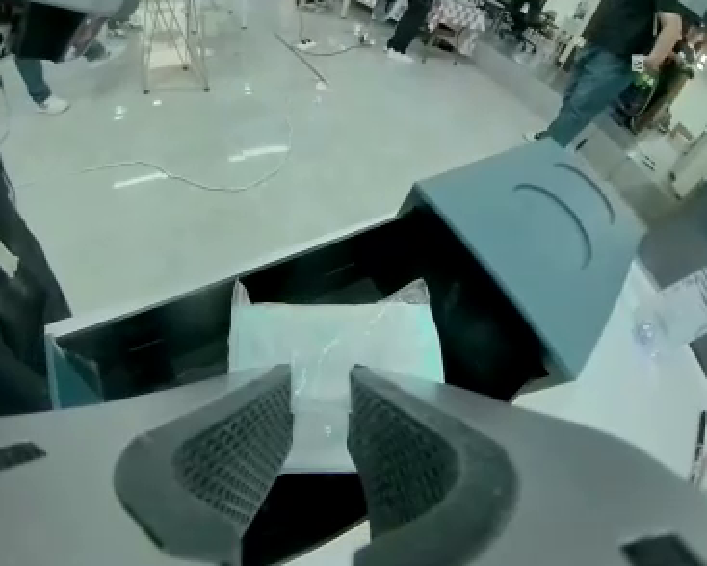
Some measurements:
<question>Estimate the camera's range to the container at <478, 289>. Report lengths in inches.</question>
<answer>6.8 inches</answer>
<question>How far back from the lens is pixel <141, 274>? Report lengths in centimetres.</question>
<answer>86.6 centimetres</answer>
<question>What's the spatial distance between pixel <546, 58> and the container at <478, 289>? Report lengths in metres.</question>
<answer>4.424 metres</answer>
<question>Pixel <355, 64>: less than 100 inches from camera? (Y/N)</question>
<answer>Y</answer>
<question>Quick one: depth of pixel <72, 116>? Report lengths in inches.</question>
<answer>39.0 inches</answer>
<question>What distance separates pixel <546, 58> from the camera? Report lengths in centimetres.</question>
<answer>265.6 centimetres</answer>
